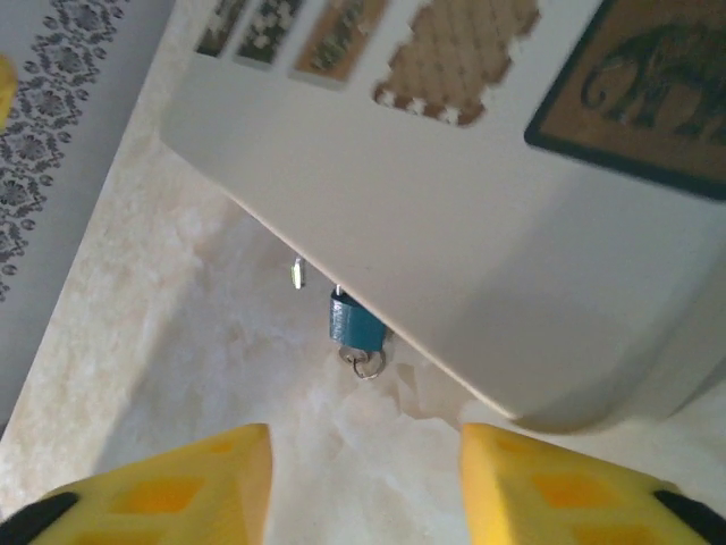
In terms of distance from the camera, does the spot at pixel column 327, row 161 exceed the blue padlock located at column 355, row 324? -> nope
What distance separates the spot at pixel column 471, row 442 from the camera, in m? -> The spot at pixel column 471, row 442 sits about 0.089 metres away.
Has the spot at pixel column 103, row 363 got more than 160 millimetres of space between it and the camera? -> yep
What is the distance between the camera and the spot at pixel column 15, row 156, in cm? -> 53.1 centimetres, roughly.
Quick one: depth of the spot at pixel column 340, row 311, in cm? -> Roughly 19.3 centimetres from the viewpoint.
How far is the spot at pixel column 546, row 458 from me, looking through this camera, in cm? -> It's about 7.4 centimetres away.
